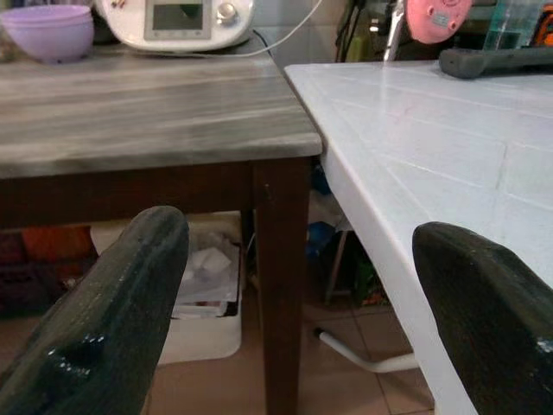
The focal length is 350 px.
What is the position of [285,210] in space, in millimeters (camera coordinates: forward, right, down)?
(406, 6, 5)

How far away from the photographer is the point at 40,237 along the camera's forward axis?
3.034ft

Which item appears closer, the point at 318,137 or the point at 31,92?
the point at 318,137

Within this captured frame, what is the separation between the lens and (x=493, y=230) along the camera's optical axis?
0.215 metres

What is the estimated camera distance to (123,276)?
66 millimetres

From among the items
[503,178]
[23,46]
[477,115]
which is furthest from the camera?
[23,46]

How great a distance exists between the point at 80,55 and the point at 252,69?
340mm

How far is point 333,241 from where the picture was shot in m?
0.977

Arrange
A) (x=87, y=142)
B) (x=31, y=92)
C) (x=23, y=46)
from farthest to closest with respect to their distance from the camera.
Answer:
(x=23, y=46), (x=31, y=92), (x=87, y=142)

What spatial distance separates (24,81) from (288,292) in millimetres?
512

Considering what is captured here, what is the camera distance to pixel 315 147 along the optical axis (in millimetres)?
344

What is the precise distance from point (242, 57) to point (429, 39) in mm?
328

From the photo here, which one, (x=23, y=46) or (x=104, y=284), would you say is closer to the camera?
(x=104, y=284)

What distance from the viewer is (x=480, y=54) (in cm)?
50.7

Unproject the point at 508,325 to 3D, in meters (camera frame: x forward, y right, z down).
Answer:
(0.064, 0.042, 0.022)

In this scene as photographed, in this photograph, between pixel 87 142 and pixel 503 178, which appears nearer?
pixel 503 178

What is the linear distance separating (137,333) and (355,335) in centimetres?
100.0

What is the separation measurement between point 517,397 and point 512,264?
25mm

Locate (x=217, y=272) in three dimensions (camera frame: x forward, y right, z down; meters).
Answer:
(0.828, -0.149, 0.158)

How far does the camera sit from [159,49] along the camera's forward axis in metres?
0.639

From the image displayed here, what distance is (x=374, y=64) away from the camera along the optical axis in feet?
2.043

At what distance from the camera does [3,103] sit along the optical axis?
1.466 feet

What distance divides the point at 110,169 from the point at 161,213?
0.884 feet
